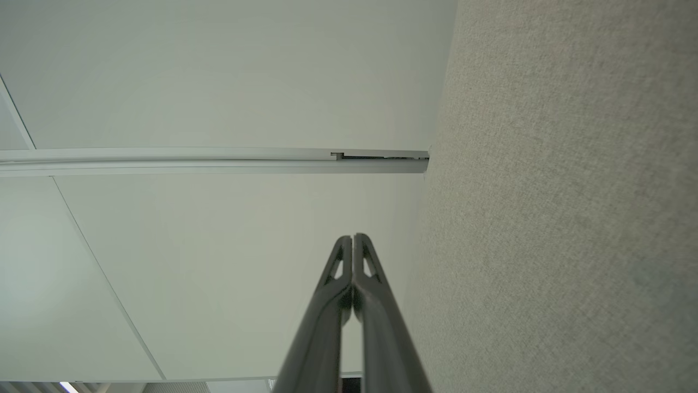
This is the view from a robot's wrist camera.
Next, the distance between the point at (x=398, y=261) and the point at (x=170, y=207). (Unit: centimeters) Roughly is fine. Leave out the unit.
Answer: 67
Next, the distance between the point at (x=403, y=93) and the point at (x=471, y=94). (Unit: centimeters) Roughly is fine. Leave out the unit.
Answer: 39
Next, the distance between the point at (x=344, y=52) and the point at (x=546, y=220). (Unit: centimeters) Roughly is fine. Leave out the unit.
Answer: 57
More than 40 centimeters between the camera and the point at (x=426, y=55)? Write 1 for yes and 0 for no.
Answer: 1
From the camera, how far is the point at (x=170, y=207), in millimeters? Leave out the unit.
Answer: 712
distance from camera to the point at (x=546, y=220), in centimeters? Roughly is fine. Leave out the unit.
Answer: 16
